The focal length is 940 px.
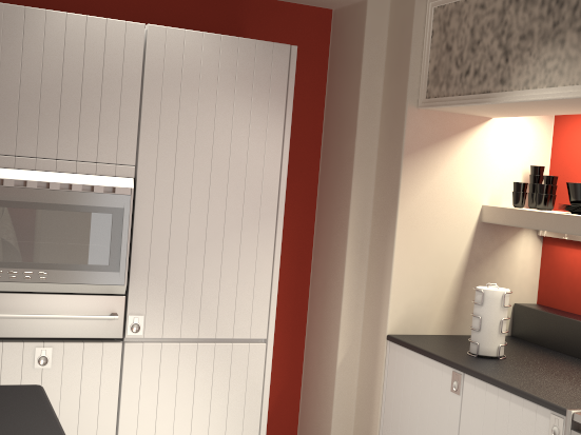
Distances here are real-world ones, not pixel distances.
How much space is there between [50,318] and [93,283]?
21cm

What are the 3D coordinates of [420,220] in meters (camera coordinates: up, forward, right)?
(-0.01, 4.35, 0.61)

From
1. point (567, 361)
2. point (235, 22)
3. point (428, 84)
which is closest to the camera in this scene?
point (567, 361)

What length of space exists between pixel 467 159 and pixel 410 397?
3.82 ft

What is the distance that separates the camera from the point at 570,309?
436 centimetres

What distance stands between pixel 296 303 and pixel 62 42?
74.8 inches

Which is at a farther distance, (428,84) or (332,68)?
(332,68)

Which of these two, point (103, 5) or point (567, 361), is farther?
point (103, 5)

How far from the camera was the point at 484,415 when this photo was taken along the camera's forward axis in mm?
3541

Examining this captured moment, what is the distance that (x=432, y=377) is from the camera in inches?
154

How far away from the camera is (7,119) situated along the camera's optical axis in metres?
3.65

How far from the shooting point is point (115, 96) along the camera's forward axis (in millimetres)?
3786

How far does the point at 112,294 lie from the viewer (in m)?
3.87

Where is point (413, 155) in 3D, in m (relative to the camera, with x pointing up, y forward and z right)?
(0.29, 4.32, 0.57)

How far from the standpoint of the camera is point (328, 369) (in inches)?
183

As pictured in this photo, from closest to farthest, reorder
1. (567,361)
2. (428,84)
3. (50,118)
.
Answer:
1. (50,118)
2. (567,361)
3. (428,84)

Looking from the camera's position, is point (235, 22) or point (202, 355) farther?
point (235, 22)

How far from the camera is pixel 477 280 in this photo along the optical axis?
4.49m

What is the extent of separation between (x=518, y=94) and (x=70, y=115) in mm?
1748

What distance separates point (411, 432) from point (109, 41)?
82.0 inches

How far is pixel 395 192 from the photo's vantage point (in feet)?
14.2

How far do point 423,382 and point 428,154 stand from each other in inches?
42.1

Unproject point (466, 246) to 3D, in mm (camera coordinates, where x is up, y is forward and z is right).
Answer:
(-142, 4449, 846)
